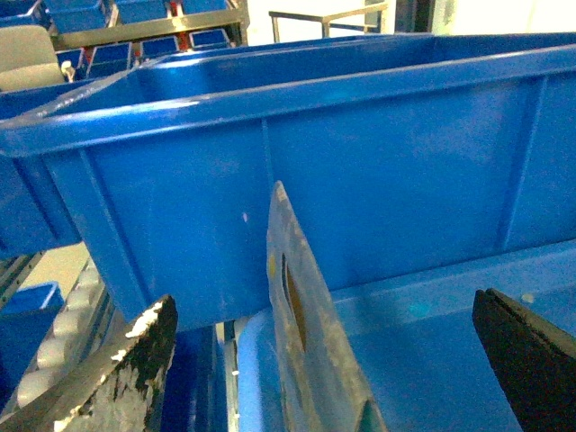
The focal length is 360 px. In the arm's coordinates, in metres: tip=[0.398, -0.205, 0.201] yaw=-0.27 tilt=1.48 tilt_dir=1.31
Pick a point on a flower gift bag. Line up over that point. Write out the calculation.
Flower gift bag: pixel (301, 307)
Where the gripper would land: (327, 305)
Offset right in the picture ≈ -0.008 m
Offset up in the picture ≈ 0.012 m
Picture right, in the arm's axes = (cos(yaw), sin(yaw)) = (cos(-0.27), sin(-0.27)) = (0.964, -0.267)
Picture up, in the arm's axes = (-sin(yaw), cos(yaw)) = (0.267, 0.964)
Move = offset right × picture right + offset up × picture up = -0.008 × (0.964, -0.267) + 0.012 × (0.267, 0.964) = (-0.005, 0.014) m
New position = tip + move = (0.398, -0.205) + (-0.005, 0.014) = (0.393, -0.191) m
Distance to move = √((-0.005)² + 0.014²) = 0.015 m
Lined up to begin with (within 0.02 m)? 0.015 < 0.02, so yes
